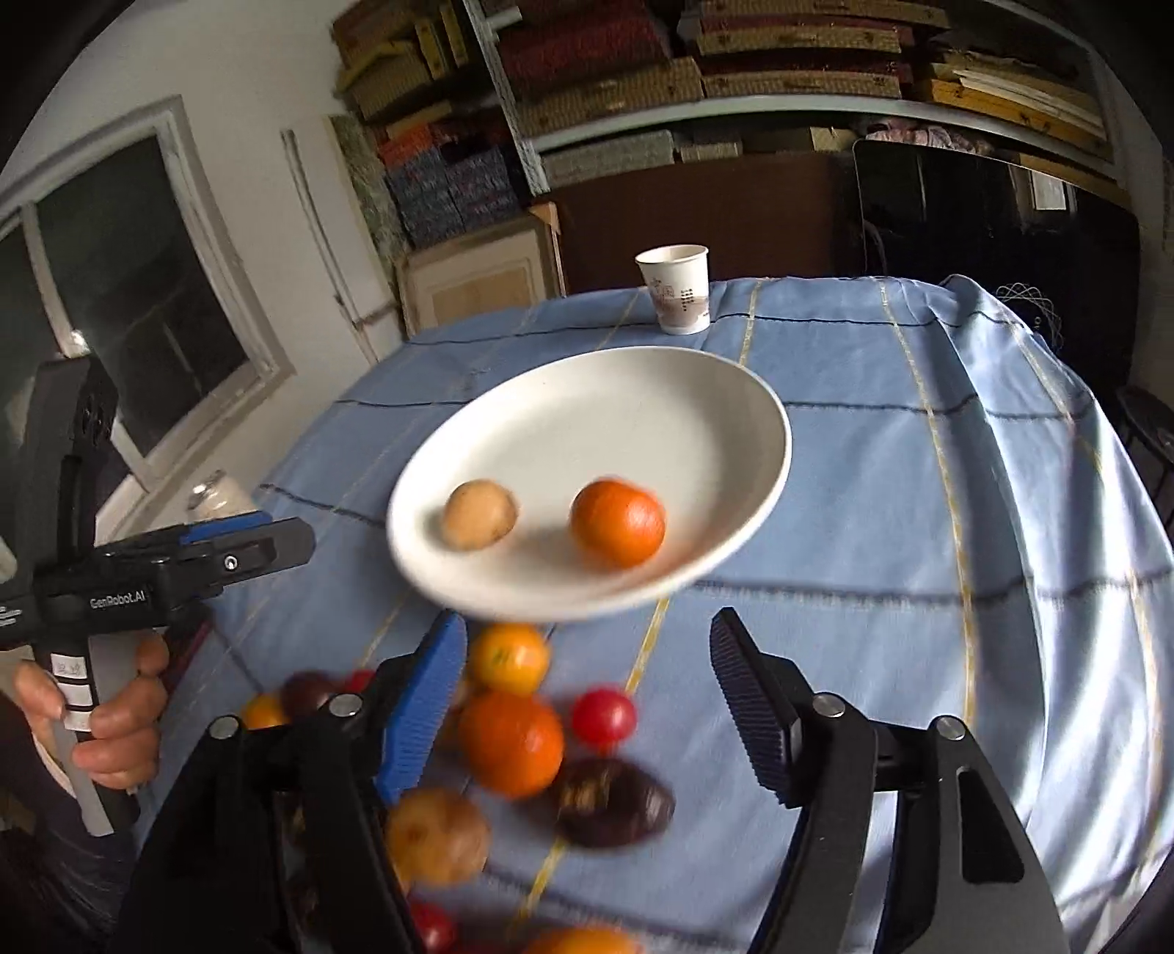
**I'm curious, which is larger in real life, the yellow-orange round fruit at <617, 521> or the red tomato at <605, 713>?**
The yellow-orange round fruit.

**is the paper cup at <674, 273> closer to the camera than the yellow-orange round fruit at <617, 521> or farther? one word please**
Farther.

**Which way, left or right, should the bare white round plate at <679, 422> be dragged across the image to reach the blue cloth at <963, 548>?**
Right.

**If the red tomato at <605, 713> were picked up and set down at the blue cloth at <963, 548>, which way would it have moved across the image: left or right?**
Right.

**Picture-wise, does getting the paper cup at <674, 273> to the yellow-orange round fruit at <617, 521> require moving it down or up?**
Down.

